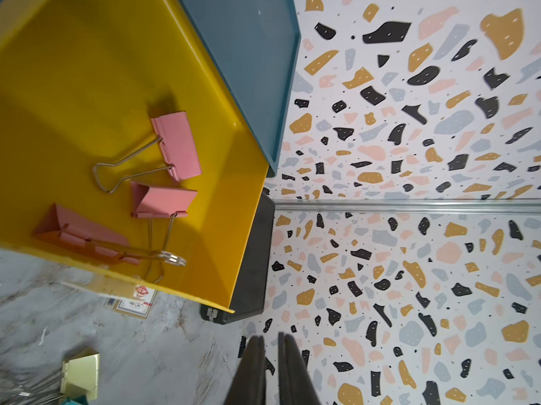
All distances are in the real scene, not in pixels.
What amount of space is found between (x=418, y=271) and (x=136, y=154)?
2.392 feet

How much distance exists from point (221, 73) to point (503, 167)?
680 mm

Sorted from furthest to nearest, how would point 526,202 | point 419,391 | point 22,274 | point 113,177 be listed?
point 526,202 → point 419,391 → point 22,274 → point 113,177

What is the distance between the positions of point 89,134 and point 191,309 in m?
0.394

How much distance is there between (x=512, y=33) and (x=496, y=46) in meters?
0.018

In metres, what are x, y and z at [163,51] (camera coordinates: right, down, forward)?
(-0.082, -0.109, 0.188)

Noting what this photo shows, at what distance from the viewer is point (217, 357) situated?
0.541m

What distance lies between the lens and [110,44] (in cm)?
15.3

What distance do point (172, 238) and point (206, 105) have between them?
125 millimetres

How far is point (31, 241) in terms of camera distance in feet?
0.406

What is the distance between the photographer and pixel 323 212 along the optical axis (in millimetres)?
782

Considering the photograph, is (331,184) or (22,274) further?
(331,184)

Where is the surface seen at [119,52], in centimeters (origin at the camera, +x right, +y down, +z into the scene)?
(-9.8, -9.1, 15.9)

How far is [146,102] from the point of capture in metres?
0.180

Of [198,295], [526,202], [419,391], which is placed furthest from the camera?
[526,202]

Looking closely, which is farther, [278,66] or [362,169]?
[362,169]

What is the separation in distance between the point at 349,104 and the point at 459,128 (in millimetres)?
220

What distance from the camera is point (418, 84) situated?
0.399m

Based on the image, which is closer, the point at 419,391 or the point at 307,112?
the point at 307,112

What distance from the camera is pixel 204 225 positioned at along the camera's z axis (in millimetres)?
248

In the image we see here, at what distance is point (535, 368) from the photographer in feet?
1.678

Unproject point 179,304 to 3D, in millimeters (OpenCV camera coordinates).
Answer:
(-167, 177, 432)

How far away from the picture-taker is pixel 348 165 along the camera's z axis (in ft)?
2.011
